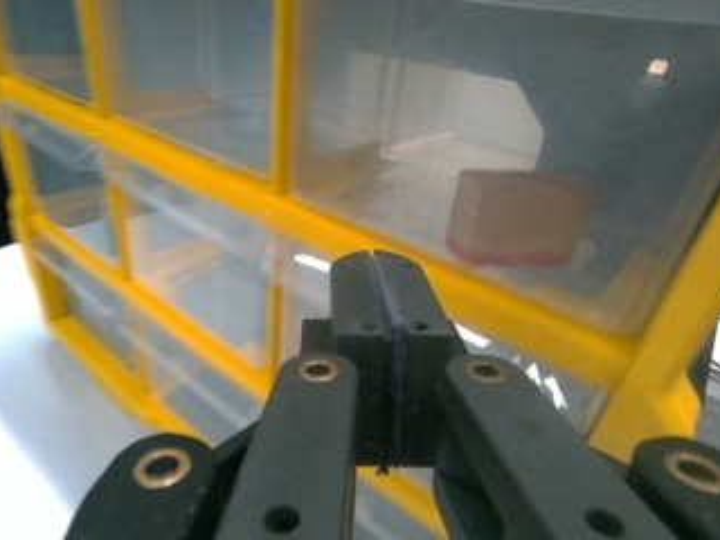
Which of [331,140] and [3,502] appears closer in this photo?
[331,140]

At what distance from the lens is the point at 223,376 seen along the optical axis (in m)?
0.241

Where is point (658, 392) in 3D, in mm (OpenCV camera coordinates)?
(66, 27, 112)

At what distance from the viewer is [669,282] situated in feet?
0.352

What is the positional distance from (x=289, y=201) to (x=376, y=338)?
0.100 m

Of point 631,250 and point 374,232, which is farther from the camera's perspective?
point 374,232

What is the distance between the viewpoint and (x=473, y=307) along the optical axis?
137 millimetres

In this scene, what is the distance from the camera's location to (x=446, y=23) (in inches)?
4.65

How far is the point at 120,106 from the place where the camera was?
222 millimetres

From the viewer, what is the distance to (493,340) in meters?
0.133

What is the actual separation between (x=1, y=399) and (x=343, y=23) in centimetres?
36.5

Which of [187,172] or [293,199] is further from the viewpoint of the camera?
[187,172]

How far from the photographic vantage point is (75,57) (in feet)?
0.751

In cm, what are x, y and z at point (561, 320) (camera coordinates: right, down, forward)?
(5.0, 1.3, 12.6)

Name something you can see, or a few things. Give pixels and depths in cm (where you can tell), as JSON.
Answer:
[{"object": "tan block", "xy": [518, 214], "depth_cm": 12.4}, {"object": "clear drawer", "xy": [527, 158]}]

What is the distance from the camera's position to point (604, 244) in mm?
114

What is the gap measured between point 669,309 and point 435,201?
0.060 meters

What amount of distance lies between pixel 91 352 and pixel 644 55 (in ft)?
1.240
